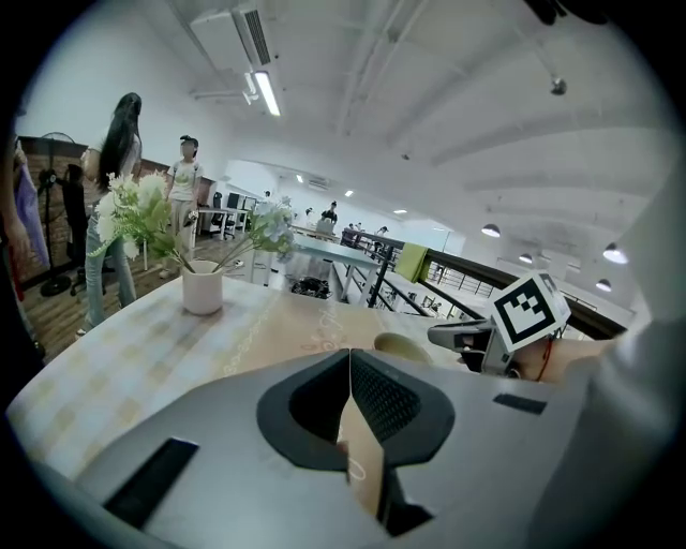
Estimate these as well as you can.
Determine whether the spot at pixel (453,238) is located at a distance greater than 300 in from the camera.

No.

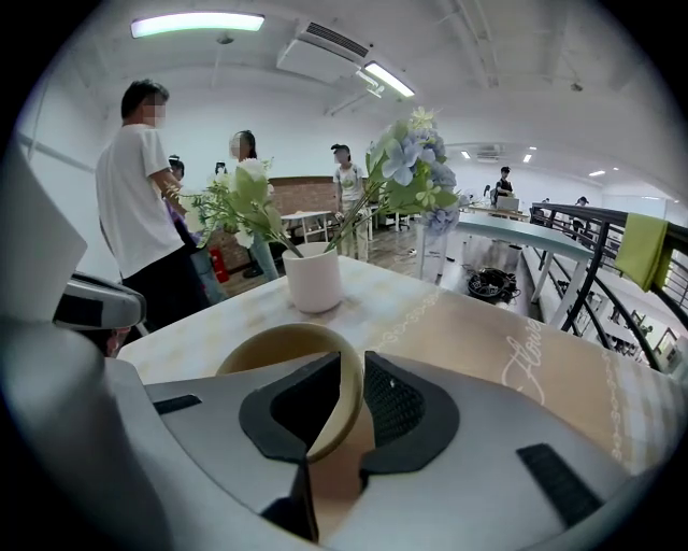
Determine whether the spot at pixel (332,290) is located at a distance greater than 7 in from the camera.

Yes.

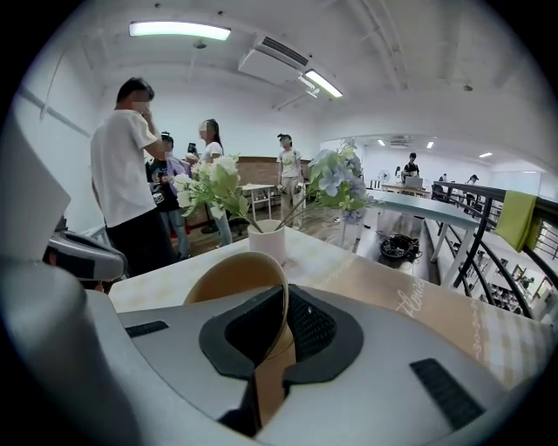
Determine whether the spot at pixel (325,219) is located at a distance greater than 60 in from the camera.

Yes.

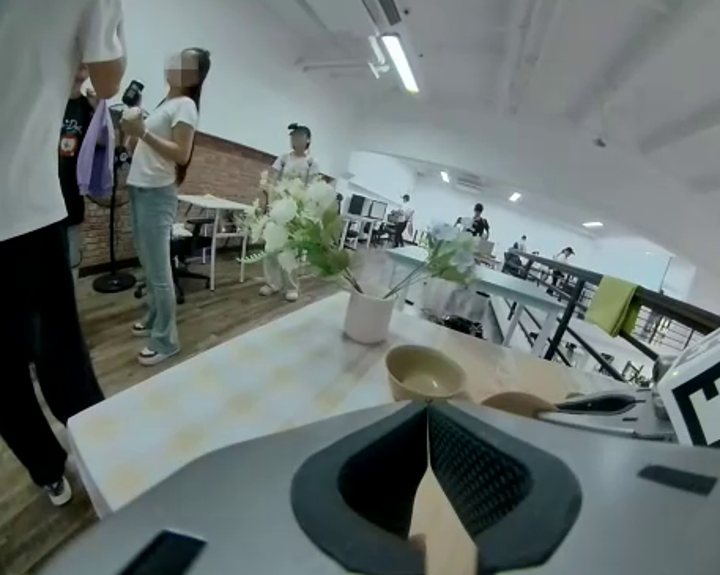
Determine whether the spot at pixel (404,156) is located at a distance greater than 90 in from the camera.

Yes.

